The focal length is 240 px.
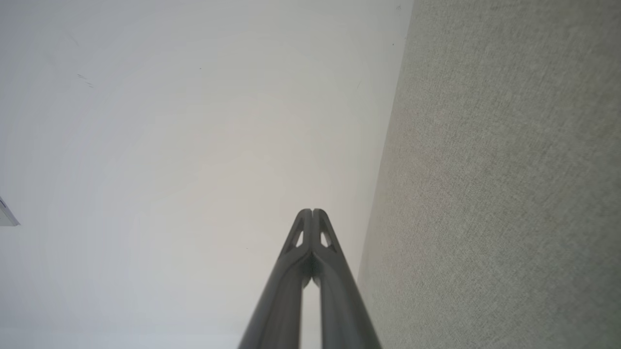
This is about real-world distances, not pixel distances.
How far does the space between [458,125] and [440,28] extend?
10.4 centimetres

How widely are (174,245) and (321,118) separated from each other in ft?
1.546

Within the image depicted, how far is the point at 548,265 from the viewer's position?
11.9cm

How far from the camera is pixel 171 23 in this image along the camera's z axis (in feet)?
1.340

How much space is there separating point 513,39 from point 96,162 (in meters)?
0.666

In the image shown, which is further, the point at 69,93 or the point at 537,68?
the point at 69,93

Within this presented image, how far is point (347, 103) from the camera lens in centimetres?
48.7

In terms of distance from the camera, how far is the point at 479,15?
16.6cm

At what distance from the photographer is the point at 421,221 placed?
247 mm

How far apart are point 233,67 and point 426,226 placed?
0.420 metres

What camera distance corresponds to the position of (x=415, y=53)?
0.907 feet

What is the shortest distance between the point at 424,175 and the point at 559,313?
0.485 feet

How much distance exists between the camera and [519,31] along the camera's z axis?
5.24 inches

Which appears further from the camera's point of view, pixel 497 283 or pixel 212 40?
pixel 212 40

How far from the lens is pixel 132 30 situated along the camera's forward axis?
403mm

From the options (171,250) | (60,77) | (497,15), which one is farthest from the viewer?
(171,250)

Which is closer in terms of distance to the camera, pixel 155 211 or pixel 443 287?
pixel 443 287

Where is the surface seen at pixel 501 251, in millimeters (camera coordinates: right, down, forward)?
(123, 50, 148)

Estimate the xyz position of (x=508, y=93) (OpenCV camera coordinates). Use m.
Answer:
(0.123, -0.049, 0.142)

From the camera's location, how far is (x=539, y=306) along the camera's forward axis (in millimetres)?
123

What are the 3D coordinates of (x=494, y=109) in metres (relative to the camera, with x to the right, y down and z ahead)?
(0.123, -0.042, 0.153)

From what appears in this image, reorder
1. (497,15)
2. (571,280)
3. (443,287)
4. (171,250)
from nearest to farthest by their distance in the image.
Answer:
1. (571,280)
2. (497,15)
3. (443,287)
4. (171,250)

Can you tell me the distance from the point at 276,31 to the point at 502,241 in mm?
453
